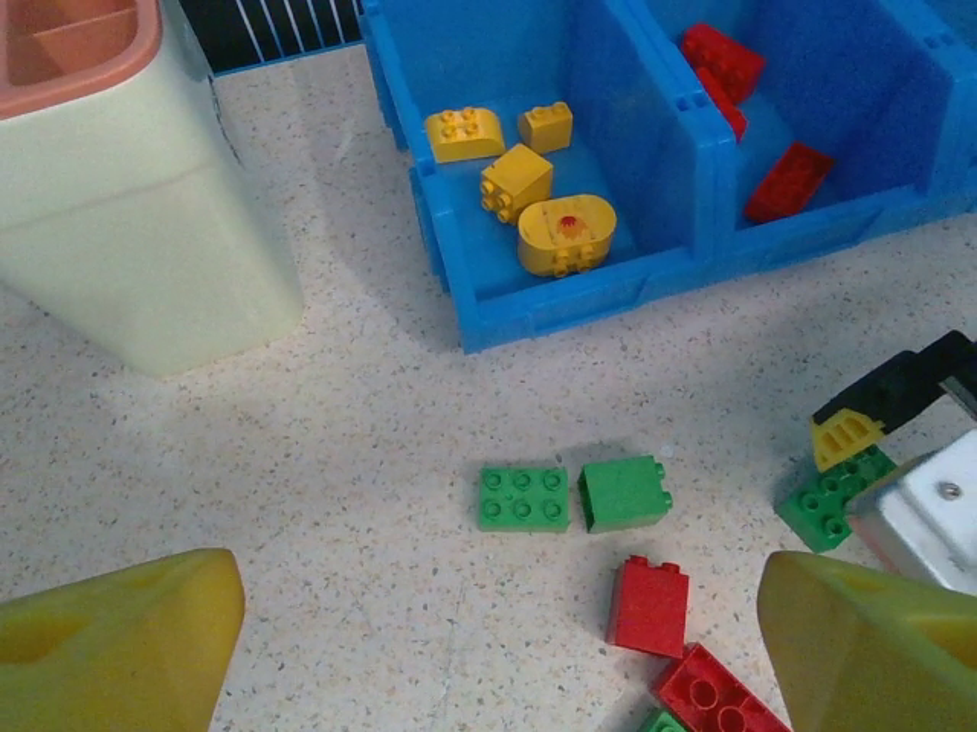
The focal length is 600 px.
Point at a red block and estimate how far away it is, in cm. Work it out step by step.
Position in the image: (649, 606)
Edges: (643, 651), (658, 568)
Size in pixels = √((658 - 643)² + (651 - 568)²) = 84 px
True size ≈ 3.9 cm
Distance from the camera = focal length · true size / size in pixels = 600 · 3.9 / 84 = 27.9 cm
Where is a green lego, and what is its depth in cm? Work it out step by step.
Position in the image: (622, 496)
Edges: (582, 500), (661, 488)
Size in pixels = √((661 - 582)² + (500 - 488)²) = 80 px
True size ≈ 4.1 cm
Distance from the camera = focal length · true size / size in pixels = 600 · 4.1 / 80 = 30.8 cm
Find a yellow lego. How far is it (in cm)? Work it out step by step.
Position in the image: (516, 182)
Edges: (484, 208), (545, 160)
Size in pixels = √((545 - 484)² + (208 - 160)²) = 78 px
True size ≈ 5.3 cm
Distance from the camera = focal length · true size / size in pixels = 600 · 5.3 / 78 = 40.8 cm
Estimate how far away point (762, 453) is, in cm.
34.8
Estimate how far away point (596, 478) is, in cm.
31.3
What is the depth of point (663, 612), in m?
0.28
